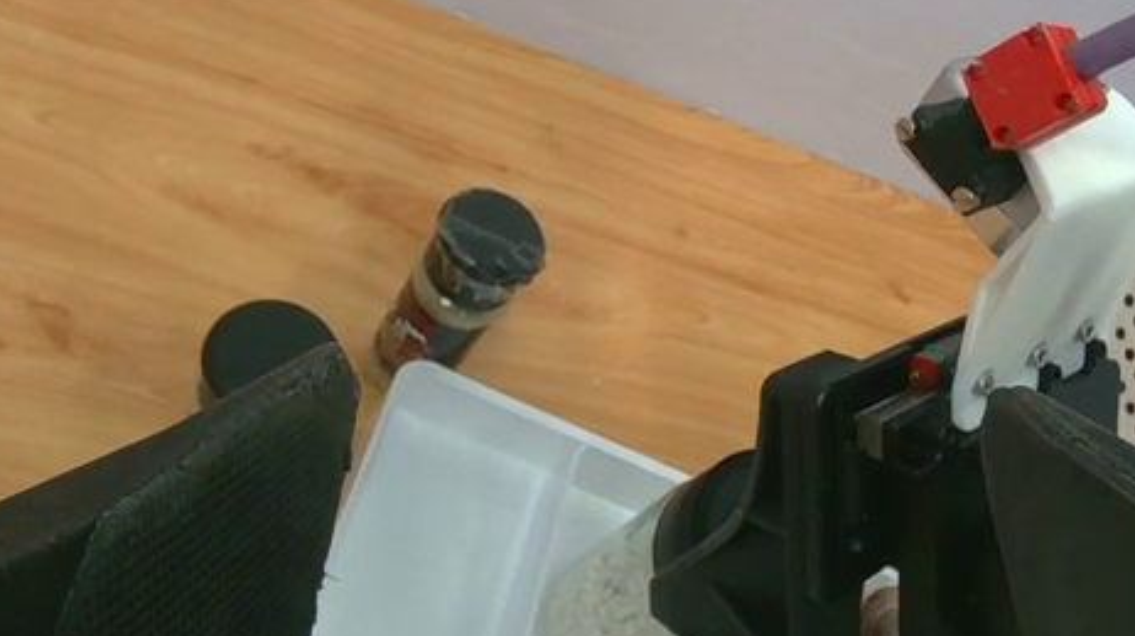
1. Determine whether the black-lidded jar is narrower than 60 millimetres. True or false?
True.
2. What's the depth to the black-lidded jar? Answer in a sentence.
It's about 375 millimetres away.
